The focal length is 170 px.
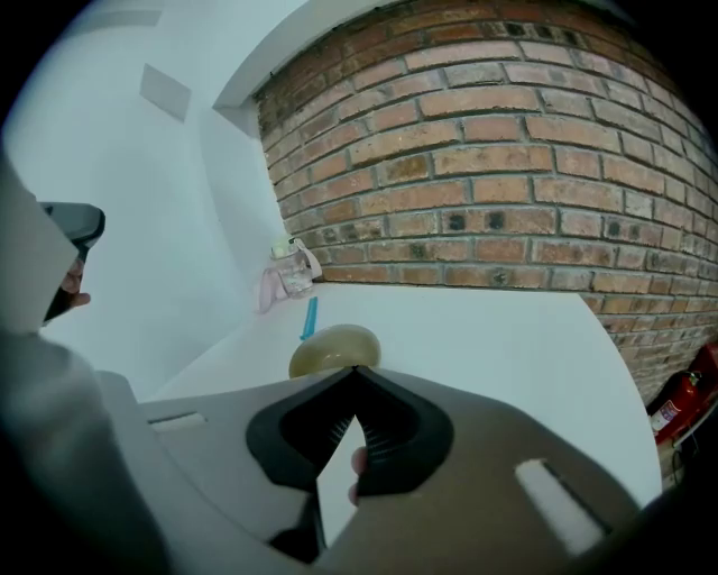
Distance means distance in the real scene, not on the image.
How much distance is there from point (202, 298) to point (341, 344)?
40.1 cm

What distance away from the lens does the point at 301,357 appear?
0.214 meters

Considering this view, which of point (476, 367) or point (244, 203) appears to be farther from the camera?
point (244, 203)

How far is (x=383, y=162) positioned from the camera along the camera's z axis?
1.028ft

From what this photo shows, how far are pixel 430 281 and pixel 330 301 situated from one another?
0.258 metres

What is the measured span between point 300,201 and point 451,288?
0.479 m

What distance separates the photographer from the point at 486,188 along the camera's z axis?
0.246 metres

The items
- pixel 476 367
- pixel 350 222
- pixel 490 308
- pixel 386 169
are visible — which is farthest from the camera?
pixel 350 222

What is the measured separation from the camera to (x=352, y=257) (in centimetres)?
46.6

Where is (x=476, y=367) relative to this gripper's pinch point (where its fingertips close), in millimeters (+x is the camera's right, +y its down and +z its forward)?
(167, 60, 81)

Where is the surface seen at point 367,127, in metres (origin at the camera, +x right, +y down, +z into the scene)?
(0.020, -0.339, 0.287)

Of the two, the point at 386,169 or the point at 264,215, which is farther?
the point at 264,215

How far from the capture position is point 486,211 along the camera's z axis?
0.265m

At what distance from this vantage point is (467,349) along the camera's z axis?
0.715 ft

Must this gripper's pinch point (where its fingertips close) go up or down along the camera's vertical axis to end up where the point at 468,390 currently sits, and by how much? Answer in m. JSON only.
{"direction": "down", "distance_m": 0.077}

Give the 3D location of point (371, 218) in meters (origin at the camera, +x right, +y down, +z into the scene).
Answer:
(0.032, -0.158, 0.387)

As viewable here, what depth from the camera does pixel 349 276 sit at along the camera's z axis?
0.503 metres

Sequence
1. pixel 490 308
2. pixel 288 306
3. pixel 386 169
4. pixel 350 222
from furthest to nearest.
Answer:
pixel 288 306 > pixel 350 222 > pixel 386 169 > pixel 490 308

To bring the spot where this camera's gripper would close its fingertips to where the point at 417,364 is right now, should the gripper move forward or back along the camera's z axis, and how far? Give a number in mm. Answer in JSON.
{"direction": "forward", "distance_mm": 115}

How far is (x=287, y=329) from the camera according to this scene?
1.195ft

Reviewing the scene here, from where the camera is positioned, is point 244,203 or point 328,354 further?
point 244,203

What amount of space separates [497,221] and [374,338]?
0.318 metres

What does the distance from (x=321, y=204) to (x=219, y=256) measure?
31.8 centimetres

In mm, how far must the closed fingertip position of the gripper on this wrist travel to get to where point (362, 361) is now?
136

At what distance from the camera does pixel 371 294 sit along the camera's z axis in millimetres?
427

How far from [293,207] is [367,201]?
0.254 m

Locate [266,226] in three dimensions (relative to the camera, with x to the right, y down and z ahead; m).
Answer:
(-0.301, -0.190, 0.498)
